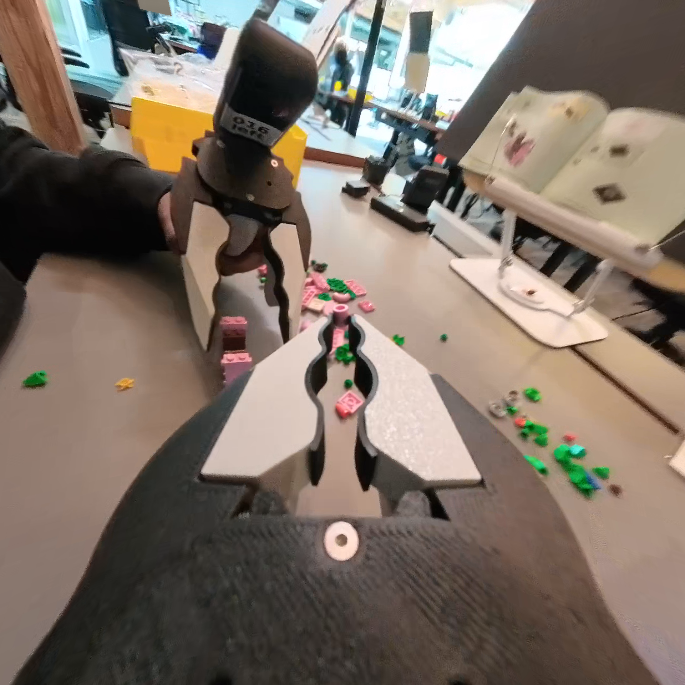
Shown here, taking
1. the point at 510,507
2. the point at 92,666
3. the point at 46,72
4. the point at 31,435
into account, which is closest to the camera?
the point at 92,666

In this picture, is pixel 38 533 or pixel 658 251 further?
pixel 658 251

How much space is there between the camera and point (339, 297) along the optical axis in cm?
34.3

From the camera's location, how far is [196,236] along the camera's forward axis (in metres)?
0.195

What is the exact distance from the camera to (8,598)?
0.414 feet

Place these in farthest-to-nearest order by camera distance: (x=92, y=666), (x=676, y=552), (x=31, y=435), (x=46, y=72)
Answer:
1. (x=46, y=72)
2. (x=676, y=552)
3. (x=31, y=435)
4. (x=92, y=666)

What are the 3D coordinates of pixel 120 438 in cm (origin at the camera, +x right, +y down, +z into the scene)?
(-14.2, 6.1, 18.3)

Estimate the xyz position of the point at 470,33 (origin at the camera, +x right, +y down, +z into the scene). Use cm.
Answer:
(219.1, -531.0, 493.6)

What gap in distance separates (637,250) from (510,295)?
17.0 centimetres

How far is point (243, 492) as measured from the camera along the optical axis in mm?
61

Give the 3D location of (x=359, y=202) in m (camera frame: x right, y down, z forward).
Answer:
(0.037, -0.315, 0.647)

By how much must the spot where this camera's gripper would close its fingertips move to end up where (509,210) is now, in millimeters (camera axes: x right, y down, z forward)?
(241, -175, 261)

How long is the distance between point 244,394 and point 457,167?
288.7cm

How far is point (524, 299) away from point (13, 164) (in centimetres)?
62.4

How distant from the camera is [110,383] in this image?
20.8 centimetres

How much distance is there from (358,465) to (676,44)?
0.510 metres

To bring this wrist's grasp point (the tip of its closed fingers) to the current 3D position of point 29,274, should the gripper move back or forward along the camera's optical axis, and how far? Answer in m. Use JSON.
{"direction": "forward", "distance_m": 0.136}

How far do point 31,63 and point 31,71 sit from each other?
3.1 cm

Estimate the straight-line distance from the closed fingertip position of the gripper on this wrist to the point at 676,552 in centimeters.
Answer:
30.3

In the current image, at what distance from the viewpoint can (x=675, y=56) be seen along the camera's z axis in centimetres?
28.7

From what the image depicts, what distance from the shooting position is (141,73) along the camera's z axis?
1.718 ft

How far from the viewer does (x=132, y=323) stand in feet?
0.828

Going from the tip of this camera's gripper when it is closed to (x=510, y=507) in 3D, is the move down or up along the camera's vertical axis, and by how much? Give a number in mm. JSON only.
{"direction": "down", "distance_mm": 48}

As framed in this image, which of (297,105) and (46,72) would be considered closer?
(297,105)

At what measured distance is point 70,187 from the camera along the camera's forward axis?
268 millimetres

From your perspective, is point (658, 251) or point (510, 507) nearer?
point (510, 507)

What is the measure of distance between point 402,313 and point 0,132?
43.3 centimetres
